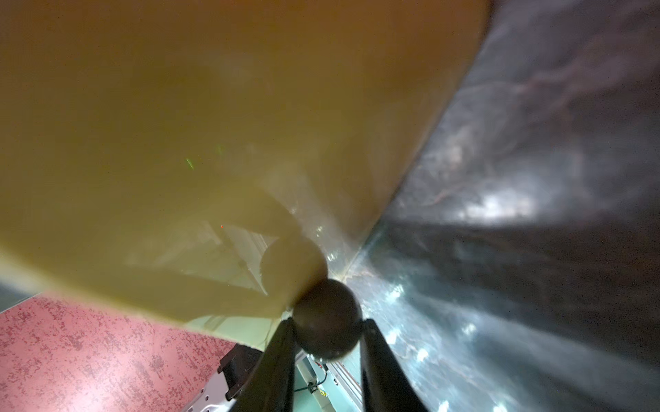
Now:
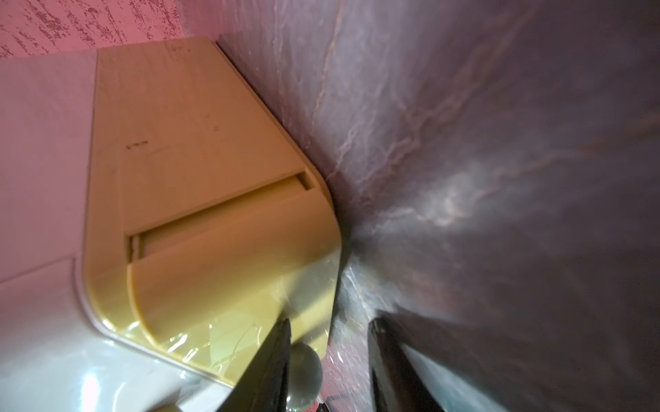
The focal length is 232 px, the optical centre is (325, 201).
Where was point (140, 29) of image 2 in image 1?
out of view
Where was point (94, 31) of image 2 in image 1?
out of view
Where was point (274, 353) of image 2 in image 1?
on the gripper
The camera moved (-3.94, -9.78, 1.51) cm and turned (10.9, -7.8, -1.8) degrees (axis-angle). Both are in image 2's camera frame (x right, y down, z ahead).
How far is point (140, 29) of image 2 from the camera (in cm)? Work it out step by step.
Match in image 1: out of view, so can't triangulate
Depth ≈ 38.5 cm
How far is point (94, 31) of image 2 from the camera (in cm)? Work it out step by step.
Match in image 1: out of view, so can't triangulate
Depth ≈ 36.1 cm
